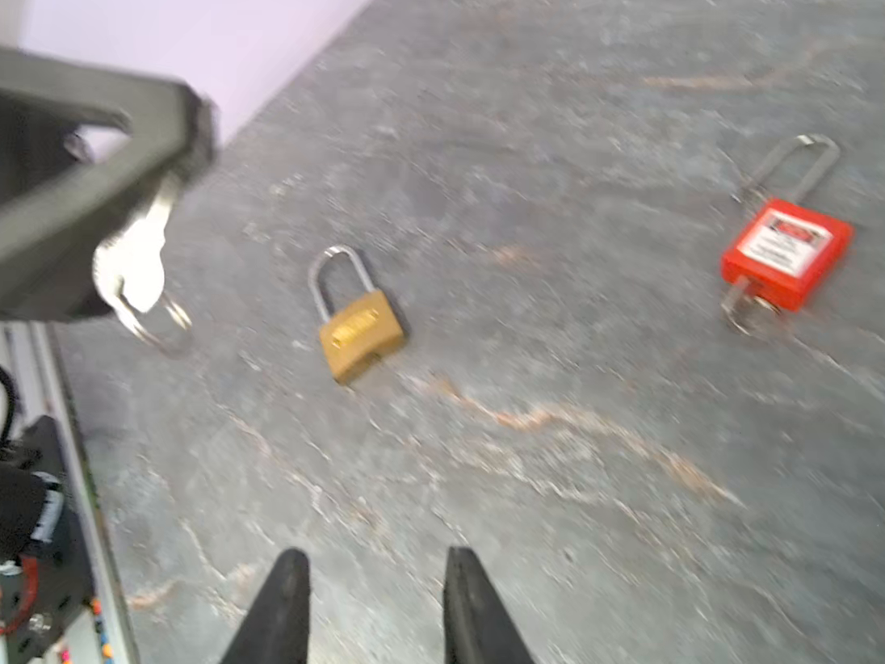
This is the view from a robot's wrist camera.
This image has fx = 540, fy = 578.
Q1. Cutting the print down the middle and keeping only the right piece, would you still have most of the red padlock near (794, 241)?
A. no B. yes
A1. B.

Q2. To avoid crossing, the arm entering from the image's right edge should take which object, the brass padlock near (362, 333) or the red padlock near (794, 241)?
A. the brass padlock B. the red padlock
A2. B.

